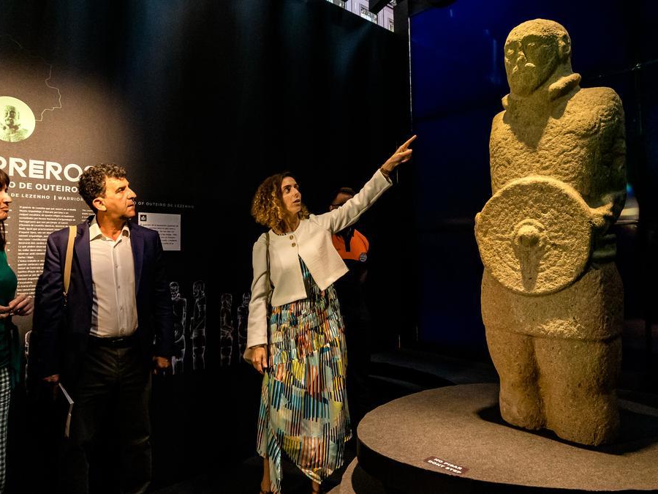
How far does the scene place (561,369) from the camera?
2130mm

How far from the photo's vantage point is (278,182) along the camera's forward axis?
8.95 ft

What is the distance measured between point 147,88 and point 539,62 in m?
2.39

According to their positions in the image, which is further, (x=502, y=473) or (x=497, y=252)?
(x=497, y=252)

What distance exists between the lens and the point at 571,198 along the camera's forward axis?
2.07m

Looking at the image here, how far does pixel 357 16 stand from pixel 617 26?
86.0 inches

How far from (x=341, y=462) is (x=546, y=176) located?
1777 millimetres

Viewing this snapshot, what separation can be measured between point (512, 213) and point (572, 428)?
3.11 feet

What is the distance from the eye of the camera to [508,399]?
232 centimetres

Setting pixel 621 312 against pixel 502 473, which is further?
pixel 621 312

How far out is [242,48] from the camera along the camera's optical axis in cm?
372

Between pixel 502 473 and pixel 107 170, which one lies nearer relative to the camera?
pixel 502 473

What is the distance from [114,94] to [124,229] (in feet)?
3.70

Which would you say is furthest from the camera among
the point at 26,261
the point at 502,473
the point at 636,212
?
the point at 636,212

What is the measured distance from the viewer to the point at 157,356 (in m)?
2.47

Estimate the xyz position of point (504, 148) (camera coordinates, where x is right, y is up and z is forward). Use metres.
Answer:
(0.82, 0.47, 2.34)

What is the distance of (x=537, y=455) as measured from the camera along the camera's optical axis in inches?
77.7

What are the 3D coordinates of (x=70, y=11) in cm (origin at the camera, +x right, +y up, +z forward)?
(-162, 147, 286)

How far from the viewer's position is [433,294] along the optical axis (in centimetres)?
499

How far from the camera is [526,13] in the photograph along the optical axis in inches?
171

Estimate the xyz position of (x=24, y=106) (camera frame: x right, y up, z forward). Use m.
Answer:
(-1.76, 0.81, 2.62)

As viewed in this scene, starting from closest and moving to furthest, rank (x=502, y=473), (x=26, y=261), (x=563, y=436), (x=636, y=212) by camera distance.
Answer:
1. (x=502, y=473)
2. (x=563, y=436)
3. (x=26, y=261)
4. (x=636, y=212)

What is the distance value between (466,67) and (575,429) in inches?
143
